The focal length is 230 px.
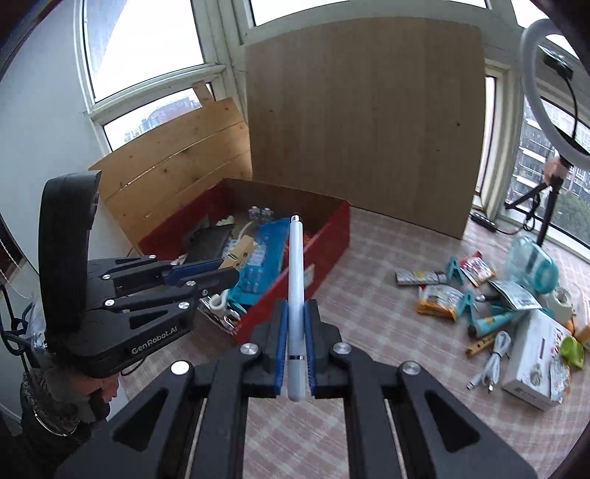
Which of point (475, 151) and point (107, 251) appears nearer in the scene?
point (475, 151)

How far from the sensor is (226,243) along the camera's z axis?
38.3 centimetres

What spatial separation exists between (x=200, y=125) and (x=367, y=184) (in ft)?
1.46

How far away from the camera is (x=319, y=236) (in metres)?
0.28

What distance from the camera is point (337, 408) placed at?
0.649 feet

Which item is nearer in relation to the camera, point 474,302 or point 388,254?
point 474,302

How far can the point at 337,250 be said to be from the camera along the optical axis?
0.34 m

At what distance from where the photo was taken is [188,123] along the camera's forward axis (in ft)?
1.55

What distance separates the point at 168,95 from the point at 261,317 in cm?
61.3

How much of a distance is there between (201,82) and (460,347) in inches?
31.85

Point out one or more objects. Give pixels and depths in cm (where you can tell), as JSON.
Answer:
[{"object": "box", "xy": [332, 235], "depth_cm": 31.2}, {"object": "white carton", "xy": [535, 354]}, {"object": "clothespin", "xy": [240, 254]}, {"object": "teal fan", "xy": [531, 261]}]

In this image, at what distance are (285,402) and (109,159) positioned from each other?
55.6 cm

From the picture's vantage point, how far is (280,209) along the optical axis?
433 millimetres

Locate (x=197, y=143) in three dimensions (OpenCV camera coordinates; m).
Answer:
(-0.251, -0.259, 0.497)

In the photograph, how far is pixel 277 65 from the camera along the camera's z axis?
39.6cm

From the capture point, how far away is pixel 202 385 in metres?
0.06

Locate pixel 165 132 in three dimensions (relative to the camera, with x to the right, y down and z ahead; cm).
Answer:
(-31.5, -27.3, 43.3)

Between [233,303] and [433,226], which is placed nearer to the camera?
[233,303]
